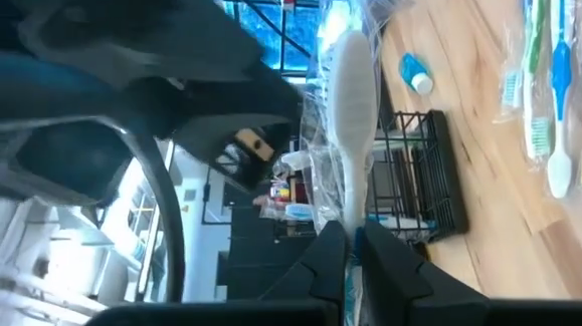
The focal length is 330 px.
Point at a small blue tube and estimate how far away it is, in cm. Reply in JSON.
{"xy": [413, 75], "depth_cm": 45.4}
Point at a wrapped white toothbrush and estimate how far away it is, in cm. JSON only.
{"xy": [350, 235], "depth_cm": 9.5}
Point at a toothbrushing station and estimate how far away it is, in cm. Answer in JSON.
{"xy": [416, 176], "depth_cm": 44.0}
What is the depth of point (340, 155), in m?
0.099
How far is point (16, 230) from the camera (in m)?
2.799
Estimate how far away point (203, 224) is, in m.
3.998
